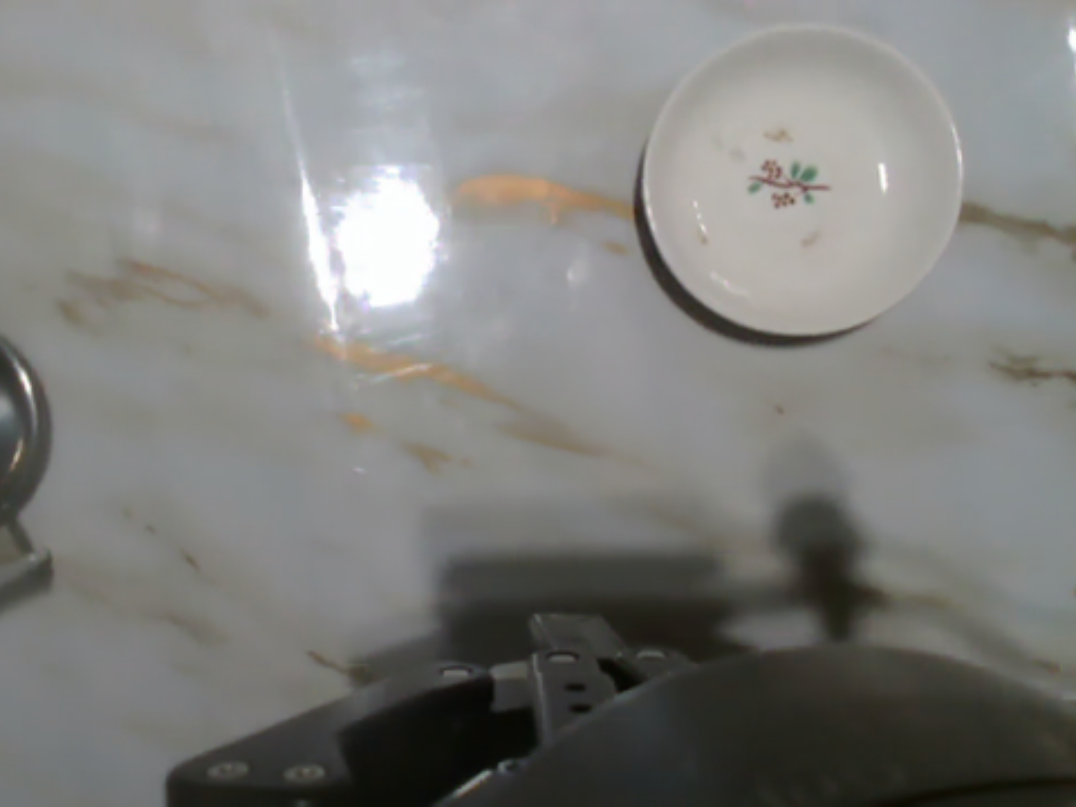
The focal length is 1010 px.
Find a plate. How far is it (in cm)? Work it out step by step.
Location: (801, 171)
Opposite edges: (642, 181), (960, 181)
Apparent size = 960 - 642 = 318 px
Real size ≈ 10.3 cm
Distance = focal length × real size / apparent size = 1010 × 10.3 / 318 = 32.7 cm
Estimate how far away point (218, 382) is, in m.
0.356
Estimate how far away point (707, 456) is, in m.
0.352
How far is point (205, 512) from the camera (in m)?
0.356
